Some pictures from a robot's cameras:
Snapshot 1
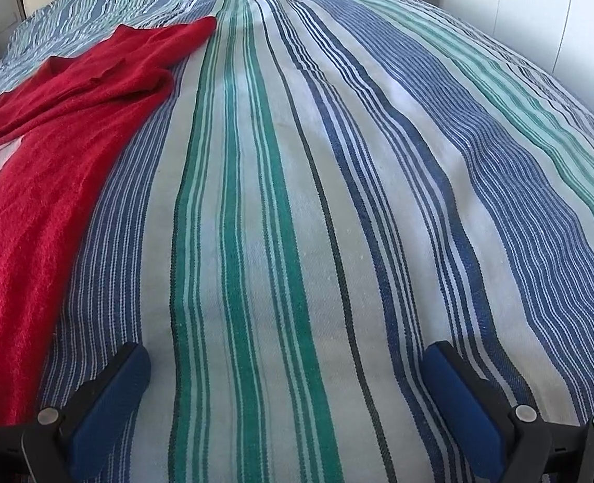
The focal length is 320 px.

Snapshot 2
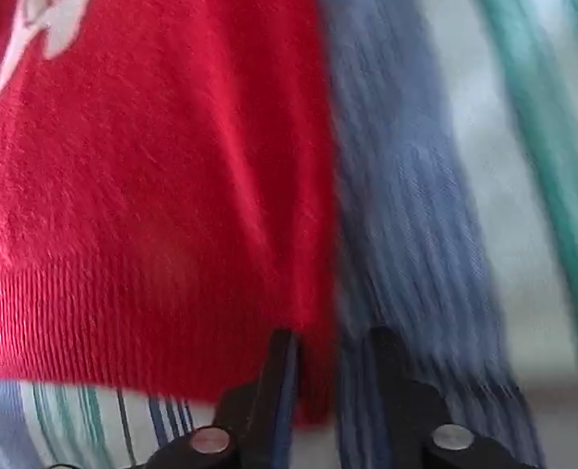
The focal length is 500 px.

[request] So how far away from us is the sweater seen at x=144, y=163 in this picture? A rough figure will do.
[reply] 0.18 m
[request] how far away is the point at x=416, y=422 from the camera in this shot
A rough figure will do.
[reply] 0.09 m
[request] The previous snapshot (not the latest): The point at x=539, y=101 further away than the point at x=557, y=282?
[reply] yes
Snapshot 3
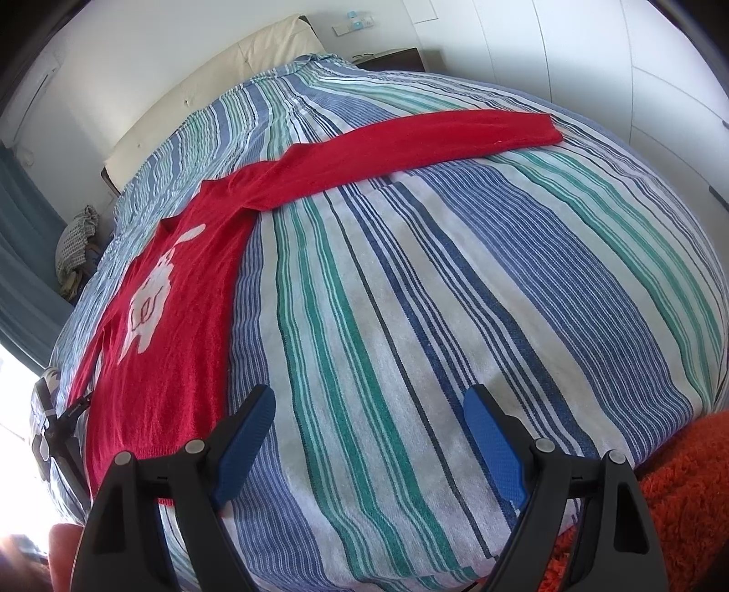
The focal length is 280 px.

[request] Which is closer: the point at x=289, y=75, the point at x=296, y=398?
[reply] the point at x=296, y=398
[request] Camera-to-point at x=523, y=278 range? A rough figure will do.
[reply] 0.14 m
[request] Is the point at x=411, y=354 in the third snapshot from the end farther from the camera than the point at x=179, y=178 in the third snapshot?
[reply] no
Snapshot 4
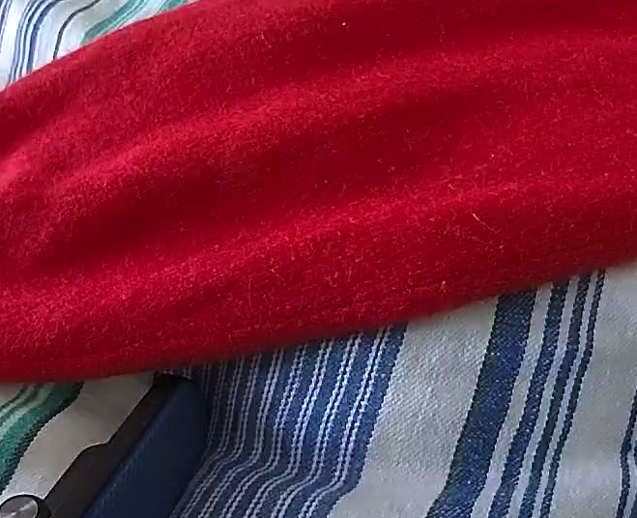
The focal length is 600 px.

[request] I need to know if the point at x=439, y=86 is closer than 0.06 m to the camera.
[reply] no
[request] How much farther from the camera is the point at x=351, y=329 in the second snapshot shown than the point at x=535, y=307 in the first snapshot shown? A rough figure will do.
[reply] 0.04 m
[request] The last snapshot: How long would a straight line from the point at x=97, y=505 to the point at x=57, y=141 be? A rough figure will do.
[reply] 0.09 m
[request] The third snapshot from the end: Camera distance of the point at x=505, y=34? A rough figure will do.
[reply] 0.12 m
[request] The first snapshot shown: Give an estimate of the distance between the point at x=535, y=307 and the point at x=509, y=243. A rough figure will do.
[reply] 0.03 m
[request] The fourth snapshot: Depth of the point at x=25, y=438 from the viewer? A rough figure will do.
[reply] 0.10 m
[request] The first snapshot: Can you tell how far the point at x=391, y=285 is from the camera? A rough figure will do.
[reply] 0.10 m
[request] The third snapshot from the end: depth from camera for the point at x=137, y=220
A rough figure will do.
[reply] 0.17 m
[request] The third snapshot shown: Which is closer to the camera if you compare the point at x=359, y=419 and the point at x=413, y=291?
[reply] the point at x=359, y=419
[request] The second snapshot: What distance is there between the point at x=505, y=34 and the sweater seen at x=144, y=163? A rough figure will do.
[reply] 0.13 m
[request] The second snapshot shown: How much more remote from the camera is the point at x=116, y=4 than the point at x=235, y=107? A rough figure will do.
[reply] 0.07 m
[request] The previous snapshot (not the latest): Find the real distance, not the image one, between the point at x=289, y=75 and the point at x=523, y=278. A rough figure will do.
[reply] 1.71 m
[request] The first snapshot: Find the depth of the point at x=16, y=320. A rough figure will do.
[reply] 0.09 m
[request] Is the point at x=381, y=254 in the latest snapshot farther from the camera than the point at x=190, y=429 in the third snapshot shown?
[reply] no
